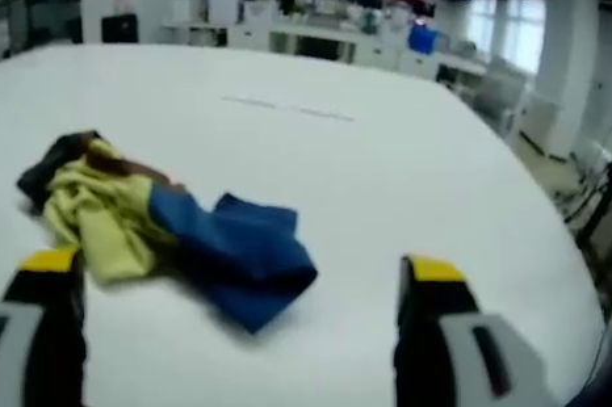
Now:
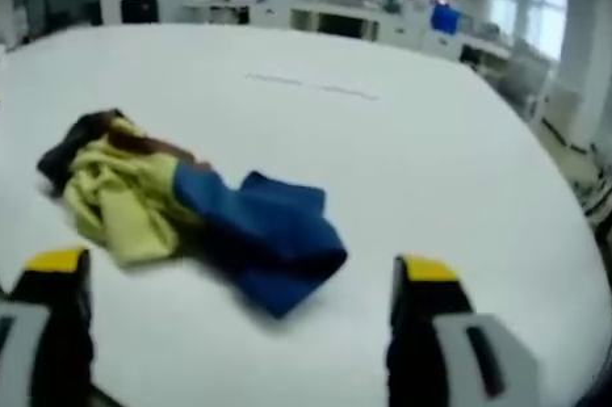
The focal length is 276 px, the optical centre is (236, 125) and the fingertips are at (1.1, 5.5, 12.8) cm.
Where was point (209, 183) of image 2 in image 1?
[184, 204]
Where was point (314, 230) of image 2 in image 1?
[285, 250]
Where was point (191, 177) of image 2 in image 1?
[166, 198]
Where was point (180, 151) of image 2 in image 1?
[155, 173]
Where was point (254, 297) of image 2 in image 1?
[228, 313]
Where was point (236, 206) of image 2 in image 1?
[210, 227]
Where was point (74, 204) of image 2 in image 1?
[53, 222]
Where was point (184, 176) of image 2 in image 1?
[159, 197]
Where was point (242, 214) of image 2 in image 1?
[215, 234]
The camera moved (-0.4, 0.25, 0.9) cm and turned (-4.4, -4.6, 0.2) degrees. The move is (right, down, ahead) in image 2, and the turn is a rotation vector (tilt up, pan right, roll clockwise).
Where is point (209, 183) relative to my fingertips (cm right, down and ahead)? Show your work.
Match in image 1: (184, 204)
Lens distortion: small
Without the rotation = (184, 204) rotated by (4.4, 4.6, -0.2) degrees = (208, 181)
Shift in y = 181 - 183 = -2 px, too small to triangulate
Depth by eye ≈ 21.3 cm
Right of the camera ≈ -2.2 cm
Down from the camera ≈ 4.6 cm
From the fingertips = (right, down, depth) - fingertips = (-2.2, 4.6, 21.3) - (1.1, 5.5, 12.8) = (-3.3, -0.9, 8.5) cm
Between the fingers? no
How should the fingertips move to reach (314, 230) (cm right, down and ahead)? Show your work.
Match in image 1: (285, 250)
Lens distortion: small
Without the rotation = (285, 250) rotated by (4.4, 4.6, -0.2) degrees = (307, 227)
Shift in x = 307 - 314 = -7 px, too small to triangulate
Depth by eye ≈ 17.6 cm
Right of the camera ≈ 5.4 cm
Down from the camera ≈ 7.3 cm
From the fingertips = (right, down, depth) - fingertips = (5.4, 7.3, 17.6) - (1.1, 5.5, 12.8) = (4.3, 1.8, 4.8) cm
Between the fingers? no
